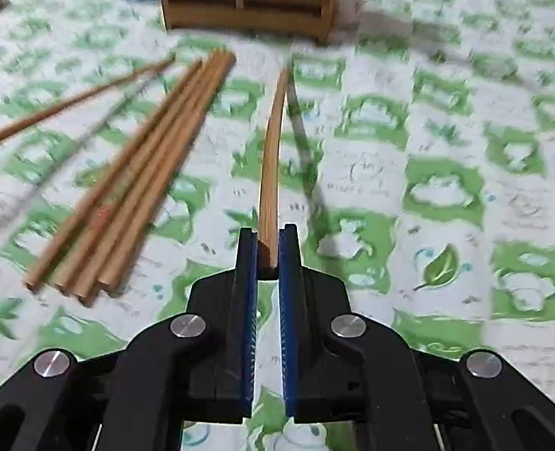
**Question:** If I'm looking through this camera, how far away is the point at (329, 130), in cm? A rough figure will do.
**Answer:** approx. 25 cm

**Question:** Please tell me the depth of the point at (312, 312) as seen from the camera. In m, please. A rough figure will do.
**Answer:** approx. 0.09 m

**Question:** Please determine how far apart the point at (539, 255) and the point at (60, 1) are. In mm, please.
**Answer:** approx. 477 mm

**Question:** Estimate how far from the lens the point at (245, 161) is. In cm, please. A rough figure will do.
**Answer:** approx. 23 cm

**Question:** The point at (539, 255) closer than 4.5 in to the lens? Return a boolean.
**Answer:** false

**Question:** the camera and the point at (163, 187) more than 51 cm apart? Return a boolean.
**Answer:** false

